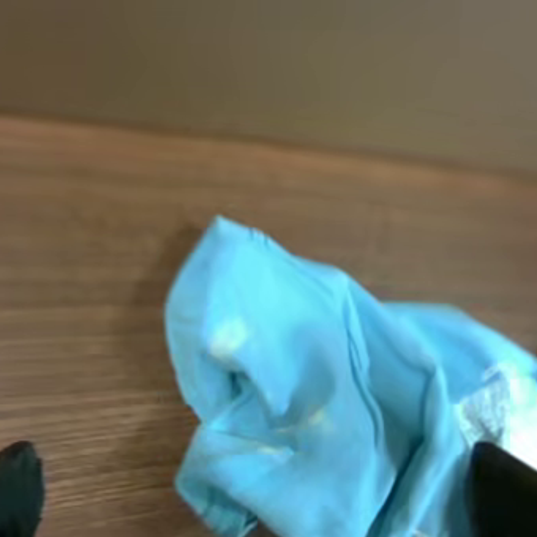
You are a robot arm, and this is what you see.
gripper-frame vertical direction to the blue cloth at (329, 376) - down
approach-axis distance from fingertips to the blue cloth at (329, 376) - 12.2 centimetres
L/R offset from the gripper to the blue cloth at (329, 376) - right: 3.3 centimetres
